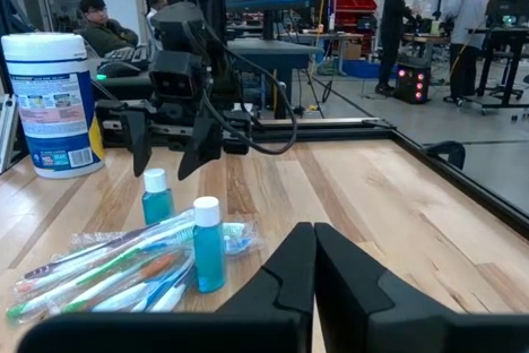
**Question:** 70 millimetres: is the small teal bottle seen at (208, 241) wider than that? (yes/no)
**Answer:** no

**Question:** How far is the small teal bottle seen at (208, 241) from where the picture was taken?
**Answer:** 335 millimetres

**Question:** Camera-to-white cap seen at (206, 205) range?
**Answer:** 326 millimetres

